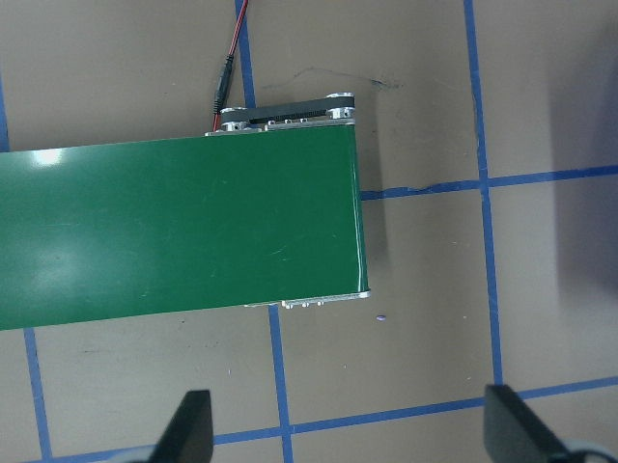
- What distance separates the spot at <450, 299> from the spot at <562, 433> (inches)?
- 8.1 inches
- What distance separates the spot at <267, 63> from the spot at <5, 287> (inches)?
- 12.3 inches
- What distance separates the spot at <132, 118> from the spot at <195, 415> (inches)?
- 15.0 inches
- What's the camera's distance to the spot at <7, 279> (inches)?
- 14.7 inches
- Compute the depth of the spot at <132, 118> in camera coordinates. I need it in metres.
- 0.439 metres
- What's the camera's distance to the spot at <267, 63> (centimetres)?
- 44.8 centimetres
